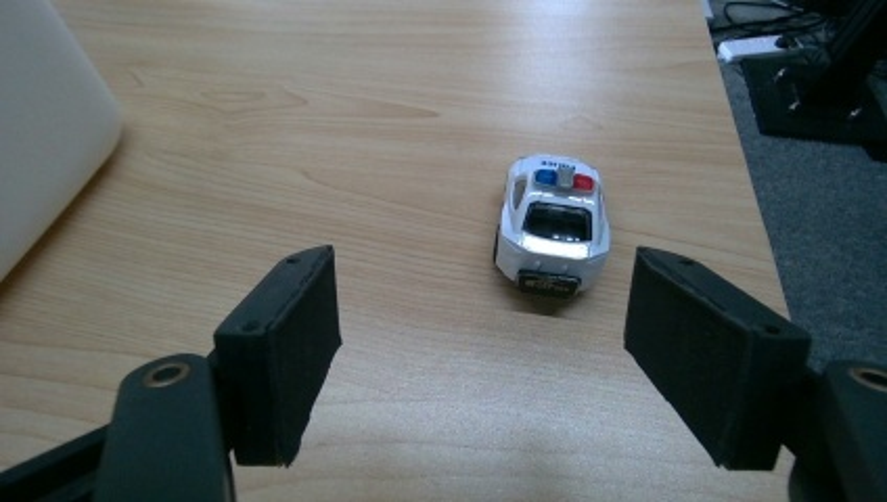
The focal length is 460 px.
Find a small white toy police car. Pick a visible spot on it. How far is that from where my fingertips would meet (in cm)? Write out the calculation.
Where the fingertips would meet: pixel (478, 276), depth ≈ 11.2 cm
Small white toy police car: pixel (553, 229), depth ≈ 16.3 cm
Forward = object depth − fingertip depth = 16.3 − 11.2 = 5.1 cm
Right of the fingertips ≈ 3.1 cm
Down from the fingertips ≈ -1.4 cm
Total distance = √(forward² + right² + down²) = √(5.1² + 3.1² + (-1.4)²) = 6.1 cm
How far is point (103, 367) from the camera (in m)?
0.165
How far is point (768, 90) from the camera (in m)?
1.203
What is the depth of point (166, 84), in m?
0.258
